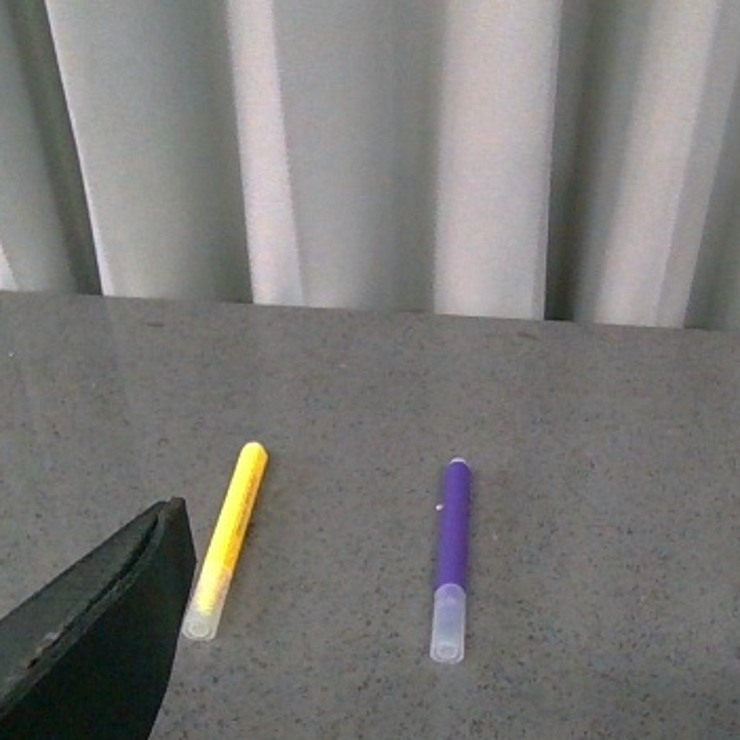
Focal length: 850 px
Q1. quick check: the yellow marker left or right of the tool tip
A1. left

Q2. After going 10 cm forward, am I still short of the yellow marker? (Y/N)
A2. Y

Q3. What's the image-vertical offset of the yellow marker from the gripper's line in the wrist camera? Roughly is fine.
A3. down 23 cm

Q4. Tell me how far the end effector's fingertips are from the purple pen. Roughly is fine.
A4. 35 cm

